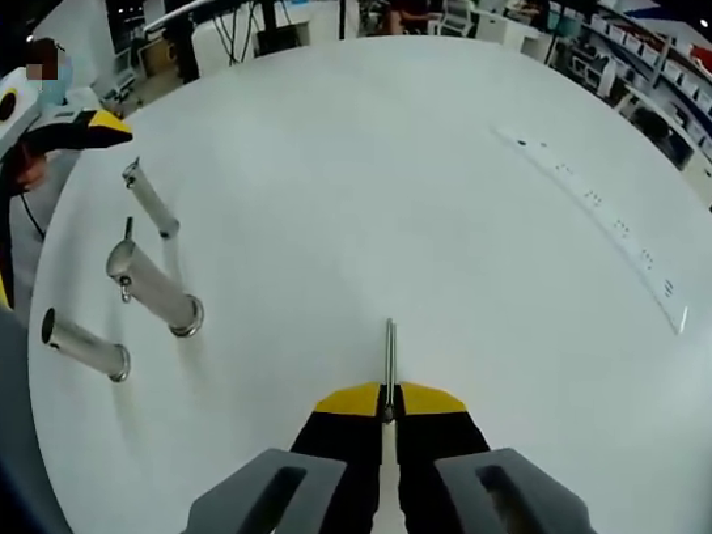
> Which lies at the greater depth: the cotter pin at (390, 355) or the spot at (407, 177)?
The spot at (407, 177) is the more distant one.
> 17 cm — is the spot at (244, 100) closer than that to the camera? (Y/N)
N
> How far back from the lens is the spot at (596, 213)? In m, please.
That's 0.183 m.
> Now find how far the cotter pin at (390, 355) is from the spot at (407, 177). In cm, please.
That's roughly 13.1 cm.
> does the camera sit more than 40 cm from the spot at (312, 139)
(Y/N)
N
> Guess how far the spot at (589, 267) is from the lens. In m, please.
The camera is 0.154 m from the spot at (589, 267).
